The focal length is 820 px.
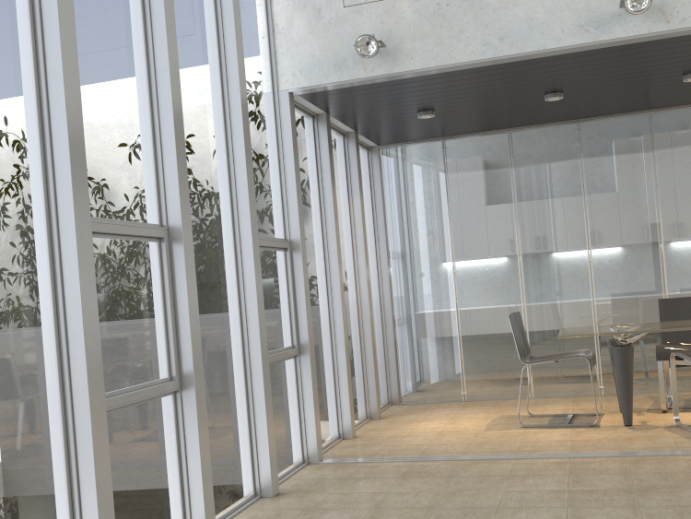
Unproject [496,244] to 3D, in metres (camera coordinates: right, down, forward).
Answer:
(1.52, -0.15, 8.24)

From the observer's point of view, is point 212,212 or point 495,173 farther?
point 495,173

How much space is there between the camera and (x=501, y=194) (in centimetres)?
824

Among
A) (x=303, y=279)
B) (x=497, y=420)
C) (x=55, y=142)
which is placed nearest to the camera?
(x=55, y=142)

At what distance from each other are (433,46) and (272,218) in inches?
63.5

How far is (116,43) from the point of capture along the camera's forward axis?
391cm

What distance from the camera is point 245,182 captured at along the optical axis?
16.5 feet

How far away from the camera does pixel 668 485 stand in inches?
177

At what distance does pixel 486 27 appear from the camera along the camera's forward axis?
555 cm

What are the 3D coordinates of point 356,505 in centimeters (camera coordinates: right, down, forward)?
(6, 140, 460)

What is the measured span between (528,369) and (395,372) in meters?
1.35

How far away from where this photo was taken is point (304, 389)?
19.2 ft

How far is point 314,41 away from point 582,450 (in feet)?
11.2

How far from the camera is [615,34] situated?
532 cm

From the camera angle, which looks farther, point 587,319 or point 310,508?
point 587,319

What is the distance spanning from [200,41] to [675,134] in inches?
196

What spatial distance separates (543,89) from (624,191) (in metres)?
1.86

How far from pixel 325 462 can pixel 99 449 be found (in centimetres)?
278

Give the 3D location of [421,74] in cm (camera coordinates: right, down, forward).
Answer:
(53, -129, 574)

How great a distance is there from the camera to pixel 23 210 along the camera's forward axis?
3.13 metres

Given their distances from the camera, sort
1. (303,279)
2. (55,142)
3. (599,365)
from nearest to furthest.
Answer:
1. (55,142)
2. (303,279)
3. (599,365)

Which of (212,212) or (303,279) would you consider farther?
(303,279)

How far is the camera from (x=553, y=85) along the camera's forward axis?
6456 millimetres
